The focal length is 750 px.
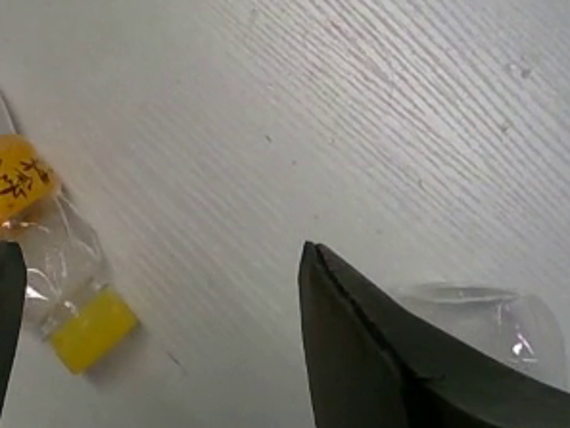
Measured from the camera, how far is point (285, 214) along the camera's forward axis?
0.304 m

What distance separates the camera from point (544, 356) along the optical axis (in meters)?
0.296

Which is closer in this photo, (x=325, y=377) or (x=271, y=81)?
(x=325, y=377)

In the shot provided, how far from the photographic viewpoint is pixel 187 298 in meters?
0.306

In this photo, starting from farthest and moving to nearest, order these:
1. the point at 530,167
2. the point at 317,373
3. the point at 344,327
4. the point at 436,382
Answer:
1. the point at 530,167
2. the point at 317,373
3. the point at 344,327
4. the point at 436,382

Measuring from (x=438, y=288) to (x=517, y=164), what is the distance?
5.6 centimetres

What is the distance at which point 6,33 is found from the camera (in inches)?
12.32

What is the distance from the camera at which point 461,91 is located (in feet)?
0.987

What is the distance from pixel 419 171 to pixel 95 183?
13.2 centimetres

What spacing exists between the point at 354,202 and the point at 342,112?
1.43 inches

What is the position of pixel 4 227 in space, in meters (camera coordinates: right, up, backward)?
(-0.102, -0.005, -0.265)

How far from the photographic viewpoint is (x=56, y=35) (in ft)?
1.022

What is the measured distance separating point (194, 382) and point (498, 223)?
0.134 meters

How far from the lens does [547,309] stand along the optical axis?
0.297 metres

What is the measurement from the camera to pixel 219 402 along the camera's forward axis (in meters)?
0.304

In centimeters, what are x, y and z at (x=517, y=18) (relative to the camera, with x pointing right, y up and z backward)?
(8.9, 7.6, -30.0)

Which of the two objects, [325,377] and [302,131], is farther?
[302,131]

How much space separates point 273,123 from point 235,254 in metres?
0.055

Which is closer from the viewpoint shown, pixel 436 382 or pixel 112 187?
pixel 436 382

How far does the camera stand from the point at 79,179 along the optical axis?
1.016 feet

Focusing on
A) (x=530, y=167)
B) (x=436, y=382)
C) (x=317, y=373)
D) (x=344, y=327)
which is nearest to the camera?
(x=436, y=382)

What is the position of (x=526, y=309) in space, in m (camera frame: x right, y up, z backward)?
(0.090, -0.036, -0.297)

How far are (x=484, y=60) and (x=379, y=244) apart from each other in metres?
0.083
